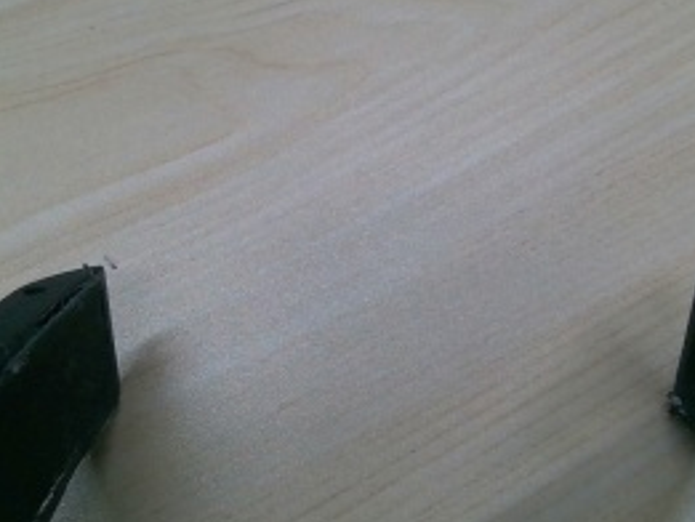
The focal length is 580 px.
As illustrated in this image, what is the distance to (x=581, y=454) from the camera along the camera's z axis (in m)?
0.097

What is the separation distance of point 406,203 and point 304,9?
59 millimetres

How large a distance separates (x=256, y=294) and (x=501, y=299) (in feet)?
0.151

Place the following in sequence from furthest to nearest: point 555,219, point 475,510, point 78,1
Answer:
point 78,1 > point 555,219 > point 475,510

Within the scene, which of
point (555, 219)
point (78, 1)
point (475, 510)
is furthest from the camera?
point (78, 1)

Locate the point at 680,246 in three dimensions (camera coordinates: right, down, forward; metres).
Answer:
(0.065, -0.003, 0.113)

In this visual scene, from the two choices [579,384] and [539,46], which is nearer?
[579,384]

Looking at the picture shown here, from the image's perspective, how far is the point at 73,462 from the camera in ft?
0.247

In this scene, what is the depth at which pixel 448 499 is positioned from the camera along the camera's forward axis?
0.095 m

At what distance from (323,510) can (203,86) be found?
92mm

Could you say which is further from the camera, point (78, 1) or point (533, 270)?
point (78, 1)

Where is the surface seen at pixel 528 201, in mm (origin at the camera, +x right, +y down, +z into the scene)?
(37, -12, 117)

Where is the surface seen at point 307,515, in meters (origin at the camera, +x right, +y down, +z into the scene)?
(-0.006, 0.041, 0.094)

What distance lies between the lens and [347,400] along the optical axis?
0.331ft

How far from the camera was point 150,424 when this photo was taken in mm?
99

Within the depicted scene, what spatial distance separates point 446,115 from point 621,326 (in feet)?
0.184

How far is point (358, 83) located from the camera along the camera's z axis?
13.0 cm

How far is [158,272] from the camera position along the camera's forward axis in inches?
4.38

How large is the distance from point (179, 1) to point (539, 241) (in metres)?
0.102

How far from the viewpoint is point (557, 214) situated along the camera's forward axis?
0.116m

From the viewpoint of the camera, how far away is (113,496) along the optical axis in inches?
3.73

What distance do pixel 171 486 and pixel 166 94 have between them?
82 mm

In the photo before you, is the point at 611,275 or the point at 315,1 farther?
the point at 315,1
